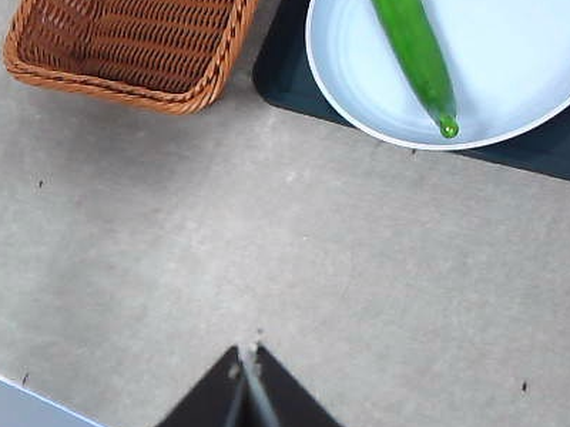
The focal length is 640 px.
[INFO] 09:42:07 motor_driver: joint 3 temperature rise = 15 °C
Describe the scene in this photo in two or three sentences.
A woven brown basket sits at the top left of a grey surface, and at the top right a pale round dish or pan holding a long green item, like a cucumber, rests on something dark and flat. The dark tips of a gripper poke in from the bottom edge, and much of the surface in the middle is bare.
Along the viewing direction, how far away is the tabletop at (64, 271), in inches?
Approximately 19.5 inches
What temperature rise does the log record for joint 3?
The log records a temperature rise of 15 °C for joint 3.
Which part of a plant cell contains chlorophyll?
Chlorophyll is found in the chloroplasts.
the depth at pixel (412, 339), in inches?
Approximately 16.1 inches
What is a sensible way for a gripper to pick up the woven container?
Grip it gently by its rim and lift it slowly so that the weave isn't crushed.
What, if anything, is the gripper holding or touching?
Nothing that can be seen.
